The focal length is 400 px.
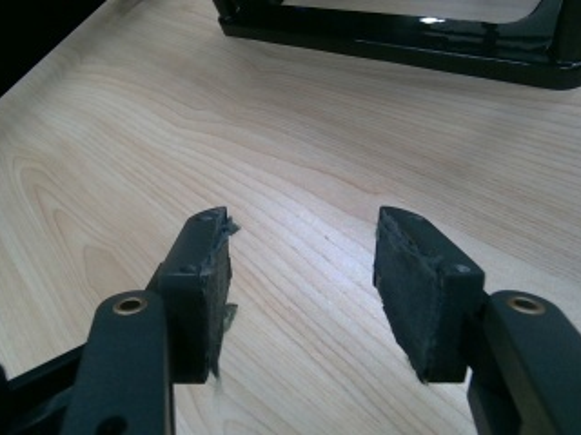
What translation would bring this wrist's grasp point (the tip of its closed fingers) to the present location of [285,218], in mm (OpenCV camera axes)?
(-6, -8, 102)

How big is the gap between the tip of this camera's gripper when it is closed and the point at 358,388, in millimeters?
80

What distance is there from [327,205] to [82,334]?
6.28 inches

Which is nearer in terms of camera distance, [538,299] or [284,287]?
[538,299]

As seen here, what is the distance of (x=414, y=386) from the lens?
0.153 m

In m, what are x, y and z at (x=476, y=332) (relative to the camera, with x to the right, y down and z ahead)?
(0.033, 0.020, 0.071)

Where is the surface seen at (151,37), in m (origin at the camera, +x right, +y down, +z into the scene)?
(-0.139, -0.180, 0.384)

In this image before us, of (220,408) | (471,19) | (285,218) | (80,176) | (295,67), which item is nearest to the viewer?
(220,408)

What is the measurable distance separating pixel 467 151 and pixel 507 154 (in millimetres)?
17

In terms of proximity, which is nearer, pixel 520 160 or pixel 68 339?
pixel 520 160

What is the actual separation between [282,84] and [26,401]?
0.251 m

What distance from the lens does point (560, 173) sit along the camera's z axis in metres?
0.177

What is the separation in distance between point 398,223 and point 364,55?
19.9 centimetres

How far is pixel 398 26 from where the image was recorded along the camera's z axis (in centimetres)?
24.6

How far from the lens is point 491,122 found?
201mm

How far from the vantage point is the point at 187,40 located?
35.4cm

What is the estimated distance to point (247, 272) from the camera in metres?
0.205

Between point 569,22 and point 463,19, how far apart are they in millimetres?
79

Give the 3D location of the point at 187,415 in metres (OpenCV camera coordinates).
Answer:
(-0.047, 0.091, 0.176)

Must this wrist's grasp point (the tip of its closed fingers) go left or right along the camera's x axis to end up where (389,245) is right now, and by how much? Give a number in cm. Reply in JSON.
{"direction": "right", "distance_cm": 2.0}

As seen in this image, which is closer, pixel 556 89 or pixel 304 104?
pixel 556 89

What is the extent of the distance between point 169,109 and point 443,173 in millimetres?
213

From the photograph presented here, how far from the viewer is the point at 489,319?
0.228 ft

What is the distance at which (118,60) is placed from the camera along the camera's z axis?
0.383 meters

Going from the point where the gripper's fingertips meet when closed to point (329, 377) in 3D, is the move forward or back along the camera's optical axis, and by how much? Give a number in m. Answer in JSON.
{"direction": "forward", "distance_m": 0.052}

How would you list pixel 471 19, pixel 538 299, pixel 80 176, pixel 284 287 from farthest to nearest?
pixel 80 176, pixel 471 19, pixel 284 287, pixel 538 299

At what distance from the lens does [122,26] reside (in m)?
0.423
